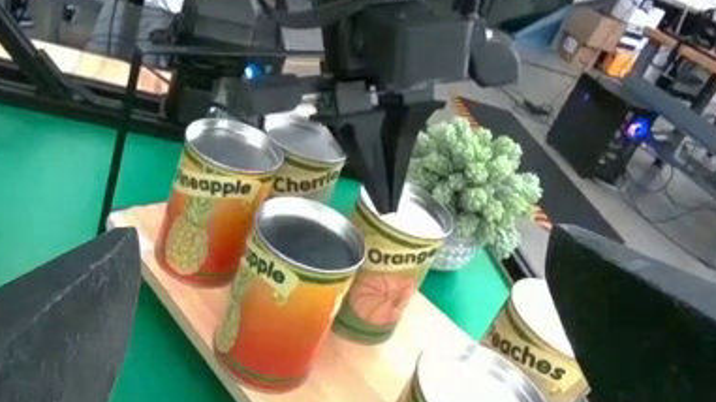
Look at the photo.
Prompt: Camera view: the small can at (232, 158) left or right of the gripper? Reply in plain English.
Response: The side of the gripper that the small can at (232, 158) is on is the left.

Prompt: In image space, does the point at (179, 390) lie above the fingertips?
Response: No.

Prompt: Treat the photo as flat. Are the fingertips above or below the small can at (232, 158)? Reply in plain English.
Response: In the photo, the fingertips are below the small can at (232, 158).

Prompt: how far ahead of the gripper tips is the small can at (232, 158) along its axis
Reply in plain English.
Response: Looking down the gripper's axis, the fingertips are behind the small can at (232, 158) by 0.281 meters.

